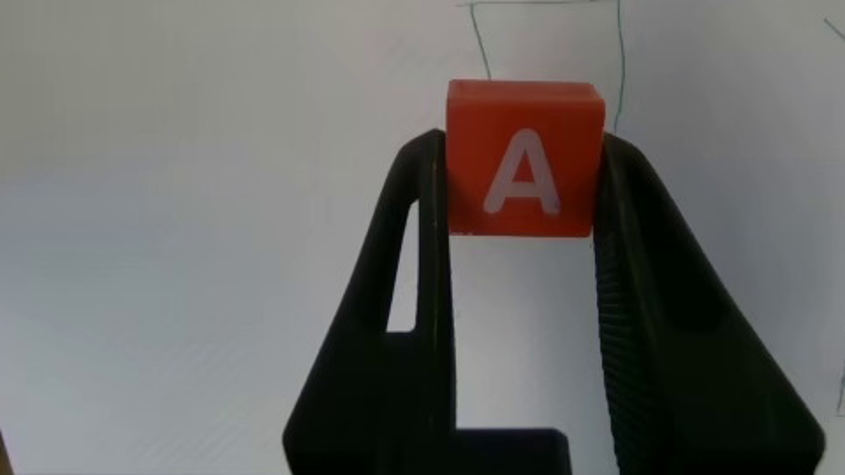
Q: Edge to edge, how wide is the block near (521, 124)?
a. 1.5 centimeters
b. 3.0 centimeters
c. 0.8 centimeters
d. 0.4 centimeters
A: b.
